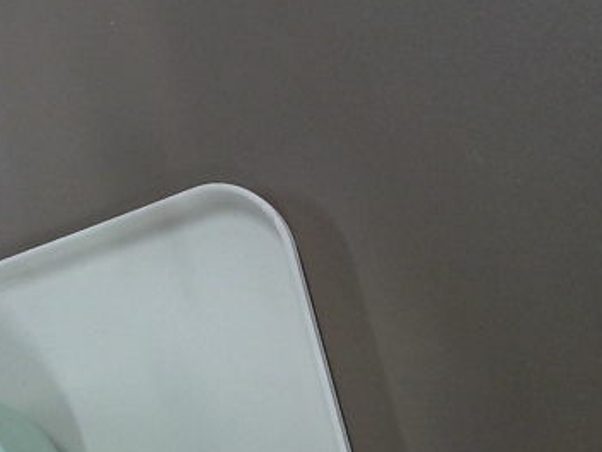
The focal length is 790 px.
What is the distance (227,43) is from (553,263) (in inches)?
6.11

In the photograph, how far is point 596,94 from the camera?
0.267 meters

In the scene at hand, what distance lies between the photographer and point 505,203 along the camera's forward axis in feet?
0.914

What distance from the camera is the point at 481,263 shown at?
0.923ft

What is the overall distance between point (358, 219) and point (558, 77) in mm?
87

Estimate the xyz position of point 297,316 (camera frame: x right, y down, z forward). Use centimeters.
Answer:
(-0.1, 3.5, 30.6)

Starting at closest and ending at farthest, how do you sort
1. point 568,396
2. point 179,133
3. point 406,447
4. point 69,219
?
1. point 568,396
2. point 406,447
3. point 179,133
4. point 69,219

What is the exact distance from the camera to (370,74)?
0.980 feet

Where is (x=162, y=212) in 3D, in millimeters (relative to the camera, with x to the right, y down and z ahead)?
(-57, -6, 325)

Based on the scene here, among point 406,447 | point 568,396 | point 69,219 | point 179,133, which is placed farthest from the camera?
point 69,219

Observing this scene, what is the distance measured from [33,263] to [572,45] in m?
0.242

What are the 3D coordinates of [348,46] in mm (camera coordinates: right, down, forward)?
(18, -69, 303)

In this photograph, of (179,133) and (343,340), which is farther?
(179,133)

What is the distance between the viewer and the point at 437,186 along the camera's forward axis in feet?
0.945

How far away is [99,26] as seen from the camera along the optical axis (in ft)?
1.146

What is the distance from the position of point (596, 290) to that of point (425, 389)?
0.069 meters

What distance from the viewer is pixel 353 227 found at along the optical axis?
30.0cm

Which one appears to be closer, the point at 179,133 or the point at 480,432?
the point at 480,432

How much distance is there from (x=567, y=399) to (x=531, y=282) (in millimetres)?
41

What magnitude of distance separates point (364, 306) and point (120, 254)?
0.364ft

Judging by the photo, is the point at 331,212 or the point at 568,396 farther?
the point at 331,212

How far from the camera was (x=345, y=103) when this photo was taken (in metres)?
0.303

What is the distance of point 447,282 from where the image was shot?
0.286 meters
